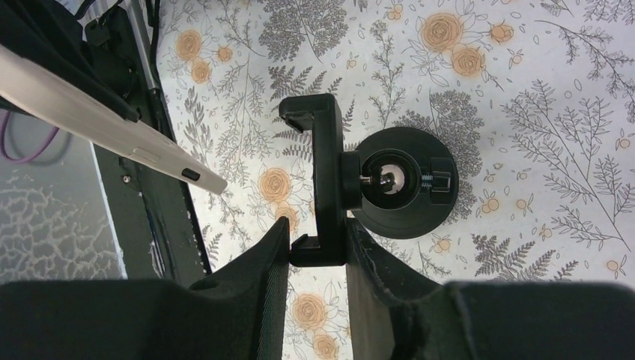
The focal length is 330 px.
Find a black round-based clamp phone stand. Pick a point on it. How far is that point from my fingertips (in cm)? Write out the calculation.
Where the fingertips would meet: at (318, 223), depth: about 14.9 cm
Black round-based clamp phone stand: at (409, 179), depth: about 14.7 cm
Ahead = object depth - fingertip depth = 14.7 - 14.9 = -0.2 cm
Right of the fingertips: about 4.1 cm
Down from the fingertips: about -2.0 cm
Straight-line distance = sqrt(ahead^2 + right^2 + down^2) = sqrt((-0.2)^2 + 4.1^2 + (-2.0)^2) = 4.6 cm
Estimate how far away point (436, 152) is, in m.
0.309
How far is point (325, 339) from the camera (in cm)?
35.6
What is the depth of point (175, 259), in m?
0.412
